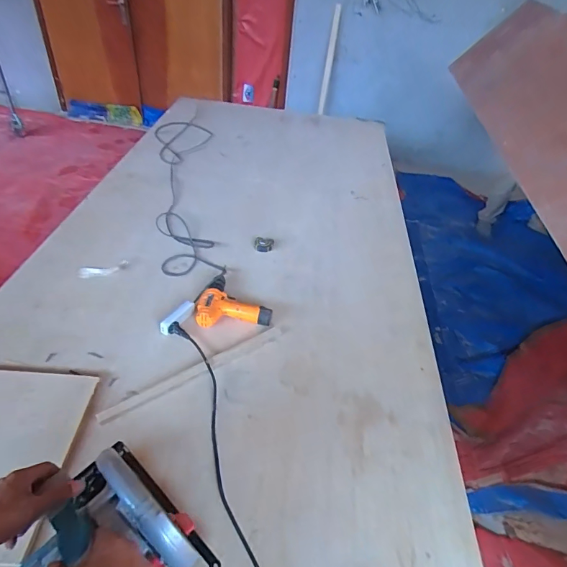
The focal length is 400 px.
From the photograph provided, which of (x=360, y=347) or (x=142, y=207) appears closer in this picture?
(x=360, y=347)

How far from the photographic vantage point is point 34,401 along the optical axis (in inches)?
33.97

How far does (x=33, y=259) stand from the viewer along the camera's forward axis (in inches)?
47.44

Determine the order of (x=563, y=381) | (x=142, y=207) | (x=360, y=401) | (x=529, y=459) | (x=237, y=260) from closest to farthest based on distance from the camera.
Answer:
1. (x=360, y=401)
2. (x=237, y=260)
3. (x=142, y=207)
4. (x=529, y=459)
5. (x=563, y=381)

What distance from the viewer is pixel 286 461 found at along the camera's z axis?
85.2 cm

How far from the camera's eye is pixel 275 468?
2.761ft

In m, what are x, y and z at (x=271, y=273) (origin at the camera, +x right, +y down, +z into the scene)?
(-0.038, -0.031, 1.300)

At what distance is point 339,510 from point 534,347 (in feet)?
5.855

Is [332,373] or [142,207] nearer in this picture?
[332,373]

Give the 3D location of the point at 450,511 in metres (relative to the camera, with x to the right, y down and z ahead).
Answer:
(0.334, 0.455, 0.808)

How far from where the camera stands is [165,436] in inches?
33.99

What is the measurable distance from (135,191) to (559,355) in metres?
2.190

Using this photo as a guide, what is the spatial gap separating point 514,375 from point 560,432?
0.303 metres

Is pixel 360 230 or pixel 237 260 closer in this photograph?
pixel 237 260

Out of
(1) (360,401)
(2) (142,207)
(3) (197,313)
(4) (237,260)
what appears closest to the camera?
(1) (360,401)

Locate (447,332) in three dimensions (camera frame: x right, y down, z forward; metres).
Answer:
(0.914, 0.275, 2.257)

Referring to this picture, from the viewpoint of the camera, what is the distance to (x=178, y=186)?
5.297ft

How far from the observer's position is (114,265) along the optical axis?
1.215m

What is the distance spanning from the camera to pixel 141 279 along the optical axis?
1204 mm

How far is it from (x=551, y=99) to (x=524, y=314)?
1262 mm

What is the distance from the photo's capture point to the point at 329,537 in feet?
2.488

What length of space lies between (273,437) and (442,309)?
6.141ft

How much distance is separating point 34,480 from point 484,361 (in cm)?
206.8
